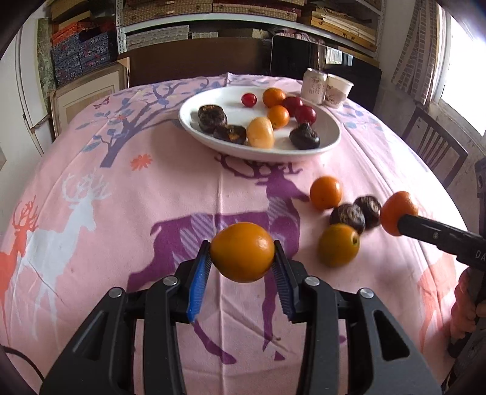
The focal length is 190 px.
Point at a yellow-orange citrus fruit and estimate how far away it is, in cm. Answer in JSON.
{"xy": [243, 251], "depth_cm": 9.6}
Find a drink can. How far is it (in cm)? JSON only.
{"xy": [314, 84], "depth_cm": 36.8}
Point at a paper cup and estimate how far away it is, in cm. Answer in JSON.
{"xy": [339, 91], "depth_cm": 36.4}
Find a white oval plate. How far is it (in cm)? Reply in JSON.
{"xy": [330, 133], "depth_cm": 25.7}
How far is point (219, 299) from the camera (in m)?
0.125
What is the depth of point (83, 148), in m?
0.235
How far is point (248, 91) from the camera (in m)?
0.343
